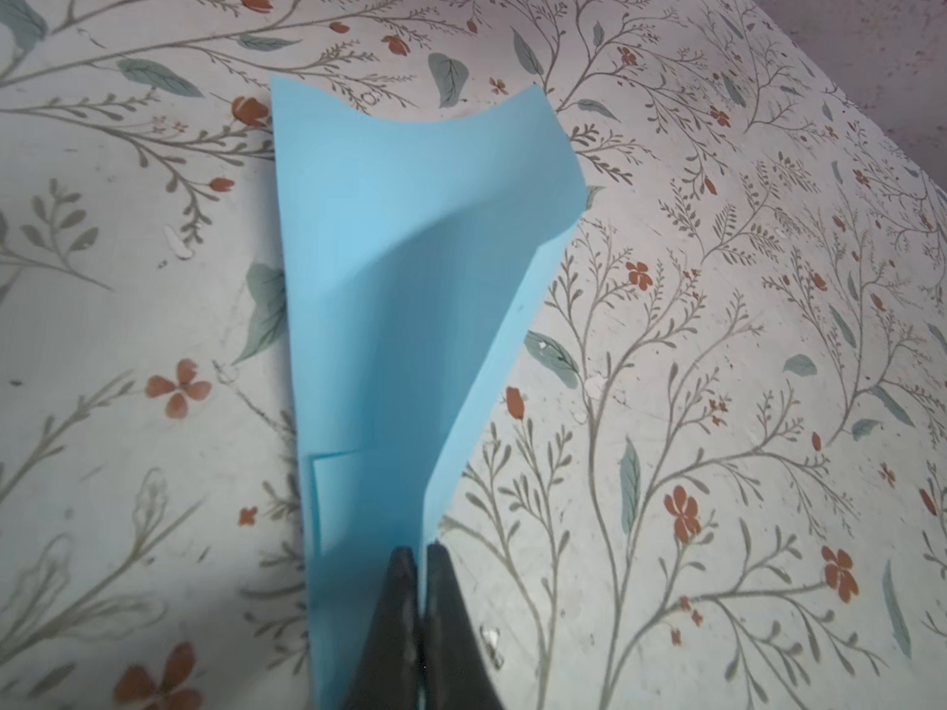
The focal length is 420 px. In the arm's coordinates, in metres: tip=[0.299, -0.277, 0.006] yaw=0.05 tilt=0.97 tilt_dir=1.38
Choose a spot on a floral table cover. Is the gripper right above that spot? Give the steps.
Floral table cover: pixel (742, 523)
Going straight down, the gripper lands at: (409, 573)
Offset right in the picture: about 0.122 m
Offset up in the picture: about 0.012 m
Picture right, in the arm's axes = (cos(yaw), sin(yaw)) = (cos(0.05), sin(0.05)) = (0.999, 0.050)
Picture up, in the arm's axes = (-sin(yaw), cos(yaw)) = (-0.050, 0.999)
Move = offset right * picture right + offset up * picture up = 0.122 * (0.999, 0.050) + 0.012 * (-0.050, 0.999) = (0.121, 0.018) m
New position = tip + move = (0.299, -0.277) + (0.121, 0.018) = (0.420, -0.259) m
Length of the move = sqrt(0.121^2 + 0.018^2) = 0.122 m
Lined up (within 0.02 m)? 0.122 >= 0.02, so no
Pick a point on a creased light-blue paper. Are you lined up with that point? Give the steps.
Creased light-blue paper: pixel (428, 214)
Going straight down, the gripper lands at: (409, 573)
Offset right in the picture: about 0.003 m
Offset up in the picture: about 0.096 m
Picture right, in the arm's axes = (cos(yaw), sin(yaw)) = (cos(0.05), sin(0.05)) = (0.999, 0.050)
Picture up, in the arm's axes = (-sin(yaw), cos(yaw)) = (-0.050, 0.999)
Move = offset right * picture right + offset up * picture up = 0.003 * (0.999, 0.050) + 0.096 * (-0.050, 0.999) = (-0.002, 0.096) m
New position = tip + move = (0.299, -0.277) + (-0.002, 0.096) = (0.297, -0.181) m
Length of the move = sqrt((-0.002)^2 + 0.096^2) = 0.096 m
Lined up (within 0.02 m)? 0.096 >= 0.02, so no
